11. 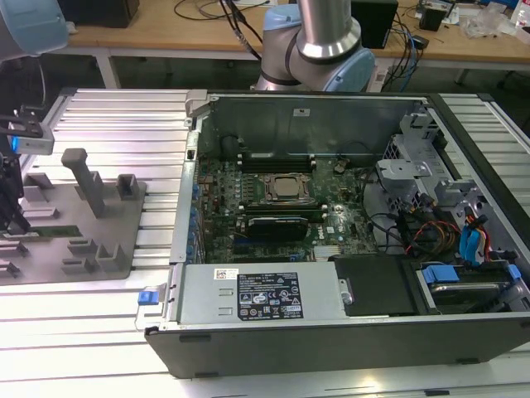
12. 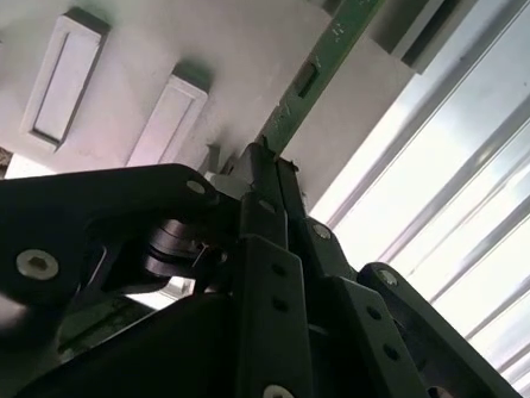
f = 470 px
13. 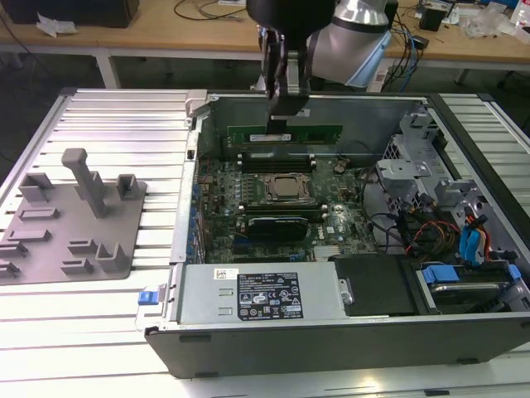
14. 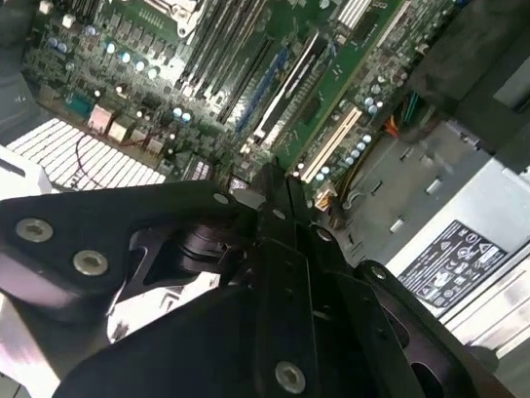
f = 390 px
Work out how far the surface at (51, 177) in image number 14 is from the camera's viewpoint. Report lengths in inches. Looks like 10.8 in.
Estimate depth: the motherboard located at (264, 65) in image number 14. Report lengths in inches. It's roughly 13.9 in from the lens.
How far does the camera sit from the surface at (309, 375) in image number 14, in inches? About 2.7 in from the camera.
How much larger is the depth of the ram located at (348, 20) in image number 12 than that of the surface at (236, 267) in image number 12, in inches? Around 2.5 in deeper.
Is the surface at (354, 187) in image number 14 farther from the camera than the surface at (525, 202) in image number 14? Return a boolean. True
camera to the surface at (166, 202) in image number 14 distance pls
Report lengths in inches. Somewhere near 4.0 in.
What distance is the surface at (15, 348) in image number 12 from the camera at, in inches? Approximately 2.7 in.
